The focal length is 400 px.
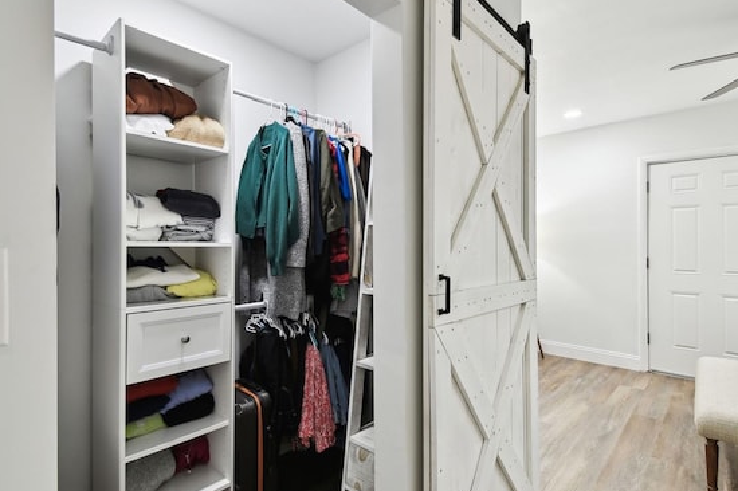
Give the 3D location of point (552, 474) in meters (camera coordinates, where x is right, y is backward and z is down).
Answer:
(1.05, -2.27, 1.31)

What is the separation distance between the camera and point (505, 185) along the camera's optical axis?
5.14ft

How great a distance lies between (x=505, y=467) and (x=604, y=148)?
367 centimetres

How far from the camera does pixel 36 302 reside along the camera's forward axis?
531mm

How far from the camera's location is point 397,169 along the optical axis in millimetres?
1202

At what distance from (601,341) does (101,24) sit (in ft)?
15.7

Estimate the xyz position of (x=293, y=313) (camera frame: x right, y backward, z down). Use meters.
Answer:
(-0.38, -1.98, 0.34)

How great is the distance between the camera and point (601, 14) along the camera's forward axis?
208cm

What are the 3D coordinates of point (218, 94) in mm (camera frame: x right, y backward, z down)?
(-702, -1834, -702)

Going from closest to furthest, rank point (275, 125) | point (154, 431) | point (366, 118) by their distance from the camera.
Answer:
1. point (154, 431)
2. point (275, 125)
3. point (366, 118)

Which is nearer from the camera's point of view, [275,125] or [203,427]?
[203,427]

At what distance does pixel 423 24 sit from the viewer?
124 centimetres

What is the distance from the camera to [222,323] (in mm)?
1743

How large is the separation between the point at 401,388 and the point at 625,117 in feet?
12.9

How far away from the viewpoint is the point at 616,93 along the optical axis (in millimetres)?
3197

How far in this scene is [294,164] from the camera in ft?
6.42

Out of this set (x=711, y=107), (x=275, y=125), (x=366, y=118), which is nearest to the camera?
(x=275, y=125)

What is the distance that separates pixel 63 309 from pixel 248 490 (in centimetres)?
114

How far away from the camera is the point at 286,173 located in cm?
193

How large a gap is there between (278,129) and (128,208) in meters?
0.80

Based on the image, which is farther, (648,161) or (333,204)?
(648,161)

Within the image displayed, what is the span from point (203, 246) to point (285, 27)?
1.38 meters

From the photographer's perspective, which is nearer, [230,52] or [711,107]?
[230,52]
